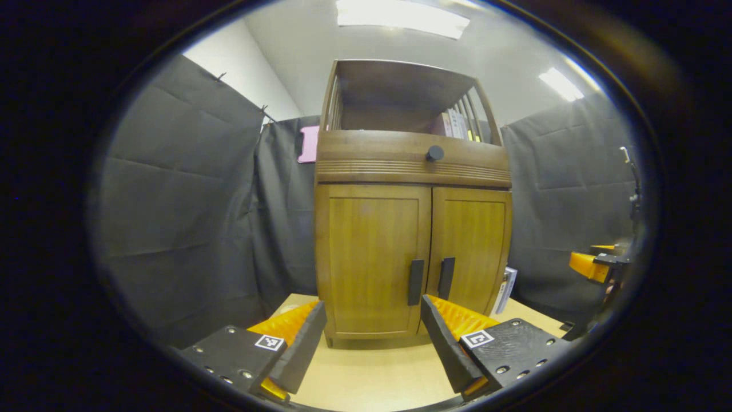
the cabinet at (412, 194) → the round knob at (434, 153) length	16 centimeters.
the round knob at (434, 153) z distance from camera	48 centimeters.
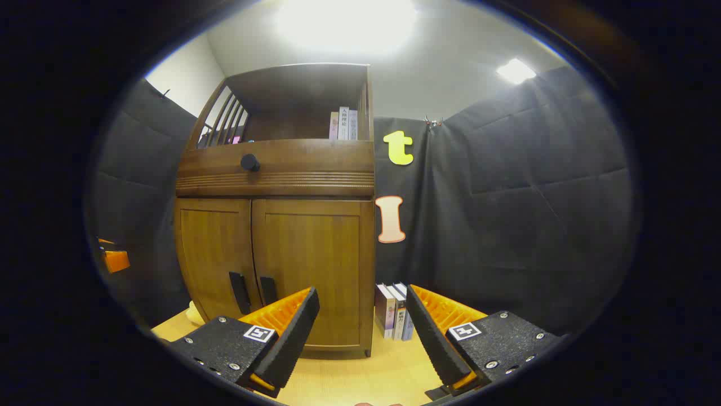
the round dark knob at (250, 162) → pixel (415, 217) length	98 centimeters.
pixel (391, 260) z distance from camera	103 centimeters.
